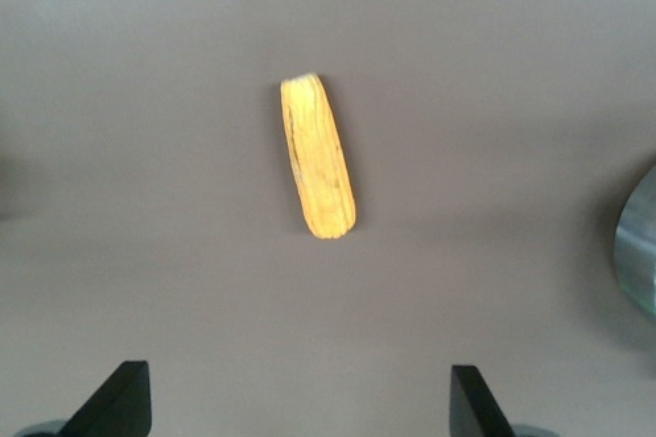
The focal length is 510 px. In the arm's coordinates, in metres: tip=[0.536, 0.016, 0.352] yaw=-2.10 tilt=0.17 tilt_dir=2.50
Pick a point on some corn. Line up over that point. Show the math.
Corn: pixel (318, 156)
Going straight down, the gripper lands at: (329, 161)
Gap right in the picture ≈ -0.010 m
Gap up in the picture ≈ 0.005 m
Picture right, in the arm's axes = (cos(yaw), sin(yaw)) = (cos(-2.10), sin(-2.10)) = (-0.505, -0.863)
Picture up, in the arm's axes = (-sin(yaw), cos(yaw)) = (0.863, -0.505)
Move = gap right * picture right + gap up * picture up = -0.010 * (-0.505, -0.863) + 0.005 * (0.863, -0.505) = (0.009, 0.006) m
New position = tip + move = (0.536, 0.016) + (0.009, 0.006) = (0.545, 0.022) m
Distance to move = sqrt(0.009^2 + 0.006^2) = 0.011 m
Already lined up (within 0.02 m)? 0.011 < 0.02, so yes
